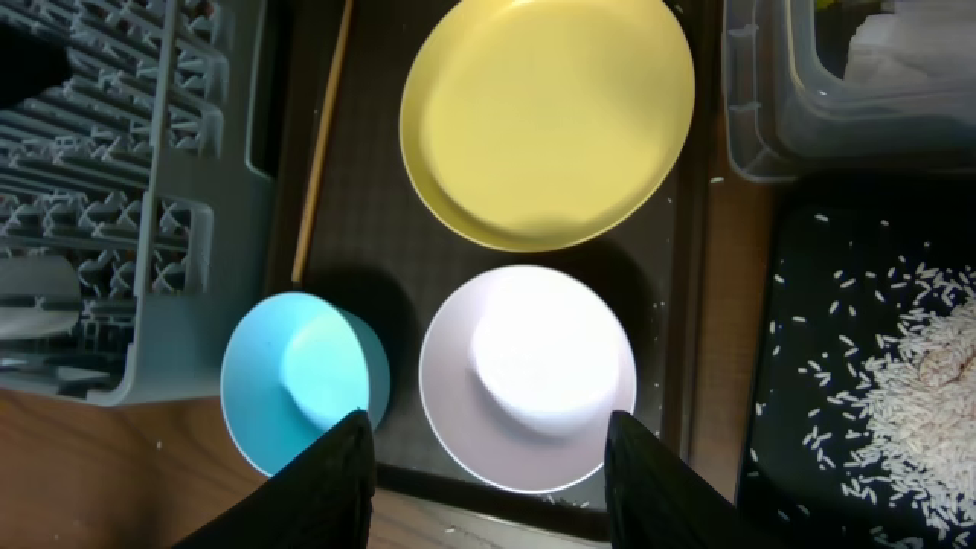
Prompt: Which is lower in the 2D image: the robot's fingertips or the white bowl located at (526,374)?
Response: the robot's fingertips

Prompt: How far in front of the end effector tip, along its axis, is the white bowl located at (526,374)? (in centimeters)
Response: 18.1

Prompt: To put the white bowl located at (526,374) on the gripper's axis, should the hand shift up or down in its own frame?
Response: down

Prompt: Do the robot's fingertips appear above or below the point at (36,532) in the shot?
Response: above

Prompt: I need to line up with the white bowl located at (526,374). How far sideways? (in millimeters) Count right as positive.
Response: 25

